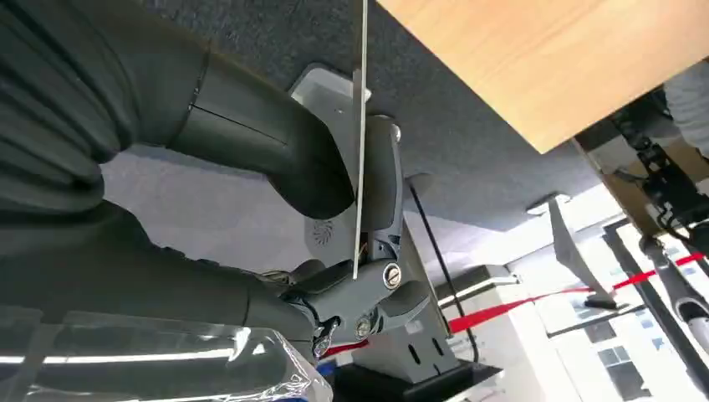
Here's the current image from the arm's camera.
Give me the range from the camera to the spot at (344, 250). Use m. Answer in a sentence.
The scene depth at the spot at (344, 250) is 1.027 meters.
